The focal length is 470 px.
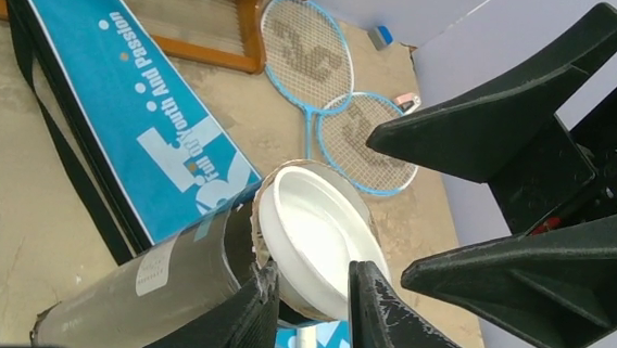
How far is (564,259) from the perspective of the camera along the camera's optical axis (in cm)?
14.7

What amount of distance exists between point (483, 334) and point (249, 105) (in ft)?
2.096

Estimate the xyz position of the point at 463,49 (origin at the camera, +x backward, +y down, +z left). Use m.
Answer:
(-1.013, -0.276, -0.343)

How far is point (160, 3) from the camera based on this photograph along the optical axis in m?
0.671

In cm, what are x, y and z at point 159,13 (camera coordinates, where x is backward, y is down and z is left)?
(-66.3, -21.9, 20.2)

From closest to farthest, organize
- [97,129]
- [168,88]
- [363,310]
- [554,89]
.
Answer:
[363,310], [554,89], [97,129], [168,88]

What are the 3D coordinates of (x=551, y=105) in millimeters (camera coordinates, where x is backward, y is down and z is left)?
(-205, -31, -111)

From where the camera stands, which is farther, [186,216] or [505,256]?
[186,216]

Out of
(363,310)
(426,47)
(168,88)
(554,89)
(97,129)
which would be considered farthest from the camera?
(426,47)

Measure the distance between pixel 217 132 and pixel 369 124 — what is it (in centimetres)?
33.7

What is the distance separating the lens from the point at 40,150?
0.512 m

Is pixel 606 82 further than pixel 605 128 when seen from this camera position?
Yes

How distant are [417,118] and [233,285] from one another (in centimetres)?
10.6

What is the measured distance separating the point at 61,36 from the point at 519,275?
53.2 centimetres

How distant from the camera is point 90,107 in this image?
536 millimetres

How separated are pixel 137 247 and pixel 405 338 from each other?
490mm

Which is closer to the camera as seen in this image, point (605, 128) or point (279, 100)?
point (605, 128)

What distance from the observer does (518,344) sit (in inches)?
33.32

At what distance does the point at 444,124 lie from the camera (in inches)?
8.17

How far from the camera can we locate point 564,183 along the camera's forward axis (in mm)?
200

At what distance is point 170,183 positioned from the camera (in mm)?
575

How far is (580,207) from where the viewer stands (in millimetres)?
198

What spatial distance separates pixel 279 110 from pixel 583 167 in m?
0.583
